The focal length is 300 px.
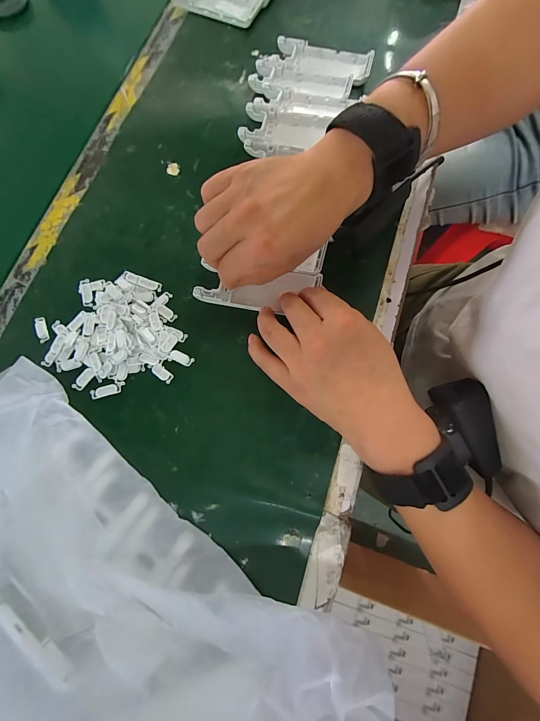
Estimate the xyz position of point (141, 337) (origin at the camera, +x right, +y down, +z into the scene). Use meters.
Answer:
(-0.104, -0.018, 0.240)

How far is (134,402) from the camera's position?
235 mm

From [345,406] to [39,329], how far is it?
0.259 meters

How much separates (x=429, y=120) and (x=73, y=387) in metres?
0.313

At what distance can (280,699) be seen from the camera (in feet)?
0.499

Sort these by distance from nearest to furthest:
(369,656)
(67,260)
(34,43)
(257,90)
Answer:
1. (369,656)
2. (67,260)
3. (257,90)
4. (34,43)

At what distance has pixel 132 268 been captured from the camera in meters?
0.266

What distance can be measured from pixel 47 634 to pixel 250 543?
128mm

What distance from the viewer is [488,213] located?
57.2cm

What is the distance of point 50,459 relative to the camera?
0.204m

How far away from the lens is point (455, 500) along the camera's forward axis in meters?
0.184

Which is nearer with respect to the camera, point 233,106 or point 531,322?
point 531,322

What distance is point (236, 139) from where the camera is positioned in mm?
289

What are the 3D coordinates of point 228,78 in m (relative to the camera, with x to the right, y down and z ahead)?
(-0.046, -0.312, 0.328)

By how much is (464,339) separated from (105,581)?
29.5 centimetres

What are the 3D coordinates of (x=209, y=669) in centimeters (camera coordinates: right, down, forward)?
(-3.5, 17.8, 17.1)

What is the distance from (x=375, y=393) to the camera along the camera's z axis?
194mm

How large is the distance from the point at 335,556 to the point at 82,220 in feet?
1.174

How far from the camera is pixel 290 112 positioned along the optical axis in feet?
0.951

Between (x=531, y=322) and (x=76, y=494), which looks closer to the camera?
(x=531, y=322)

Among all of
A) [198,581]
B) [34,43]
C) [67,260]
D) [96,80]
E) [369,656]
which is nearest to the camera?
[369,656]

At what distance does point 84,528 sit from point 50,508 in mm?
27
